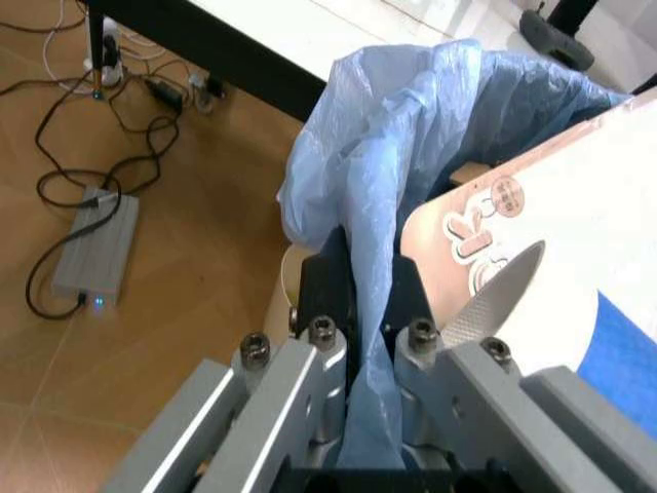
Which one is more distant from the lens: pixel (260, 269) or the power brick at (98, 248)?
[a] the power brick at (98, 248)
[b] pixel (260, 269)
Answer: b
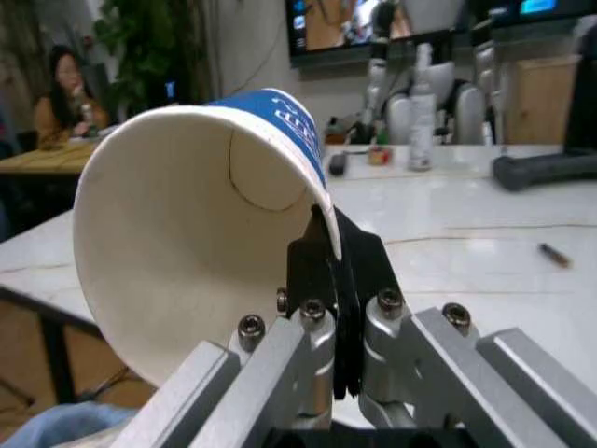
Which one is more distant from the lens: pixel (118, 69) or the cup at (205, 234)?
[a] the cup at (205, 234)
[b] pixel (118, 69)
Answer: b
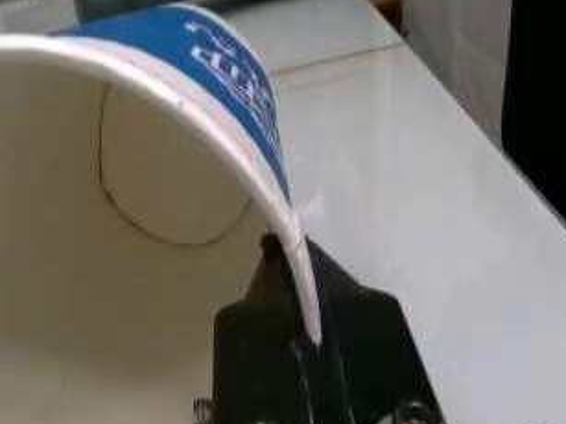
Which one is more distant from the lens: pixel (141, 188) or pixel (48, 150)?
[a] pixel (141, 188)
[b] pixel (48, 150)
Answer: a
